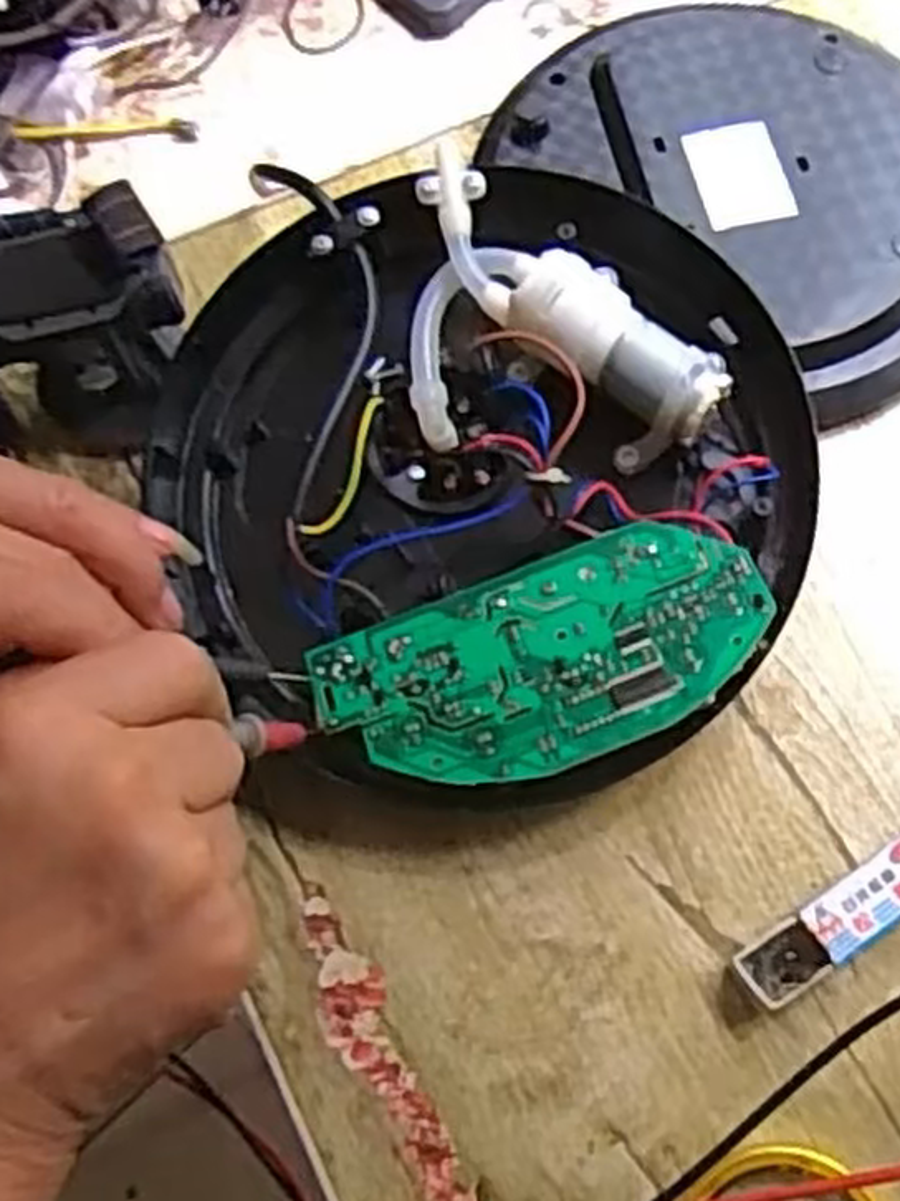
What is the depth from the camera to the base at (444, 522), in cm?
41.4
